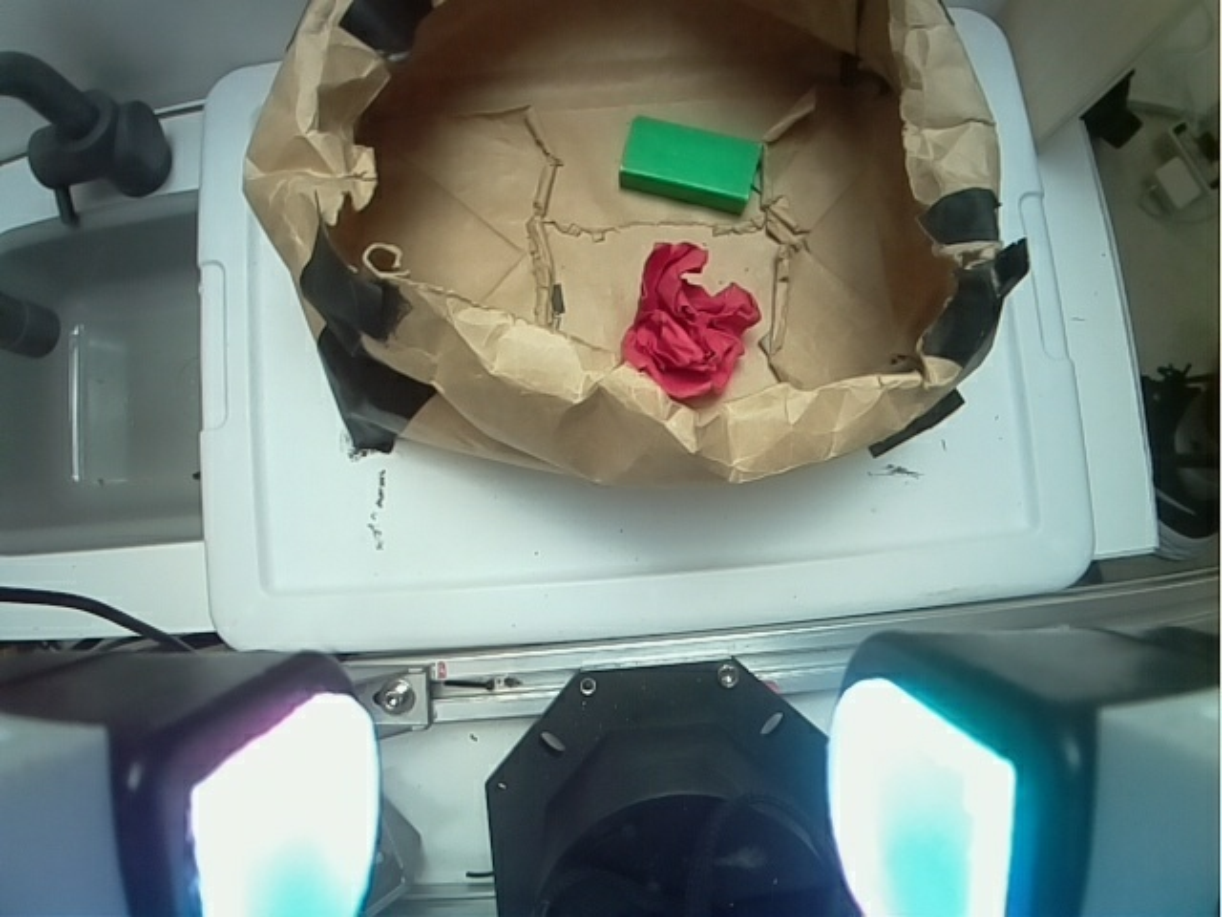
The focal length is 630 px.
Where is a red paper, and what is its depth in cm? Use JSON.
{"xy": [692, 325], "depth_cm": 26.8}
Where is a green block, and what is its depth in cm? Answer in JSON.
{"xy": [692, 163], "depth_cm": 28.4}
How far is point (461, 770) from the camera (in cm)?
27.5
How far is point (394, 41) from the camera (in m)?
0.212
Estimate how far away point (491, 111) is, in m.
0.300
